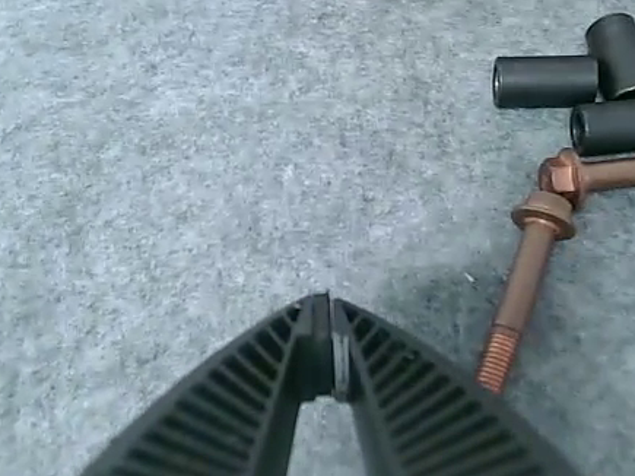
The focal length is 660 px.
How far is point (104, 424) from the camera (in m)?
0.200
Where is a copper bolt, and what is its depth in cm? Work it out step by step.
Pixel: (545, 213)
Opposite edges: (480, 360), (556, 195)
Apparent span = √((556 − 480)² + (360 − 195)²) = 182 px
Physical span ≈ 5.6 cm
Depth = focal length × physical span / apparent span = 660 × 5.6 / 182 = 20.3 cm
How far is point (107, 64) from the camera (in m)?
0.268
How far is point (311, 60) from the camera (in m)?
0.262
